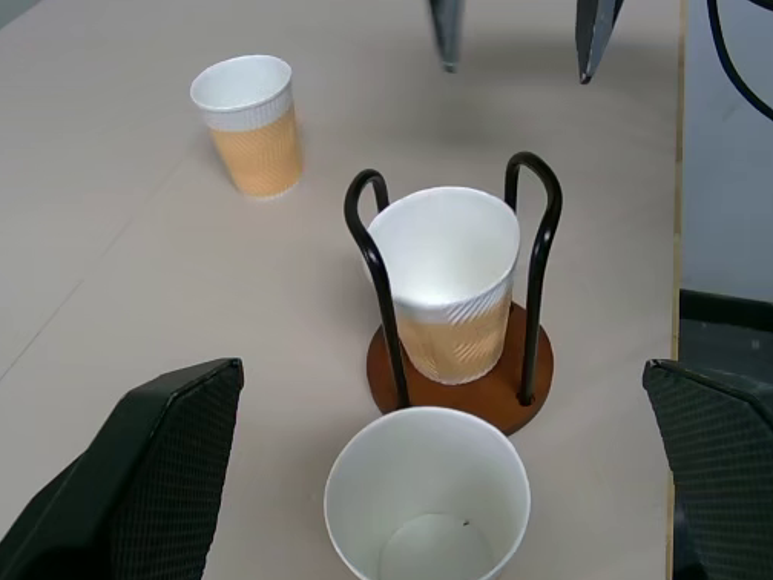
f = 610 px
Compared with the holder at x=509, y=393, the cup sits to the left in the photo.
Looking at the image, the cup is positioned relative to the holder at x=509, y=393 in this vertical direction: up.
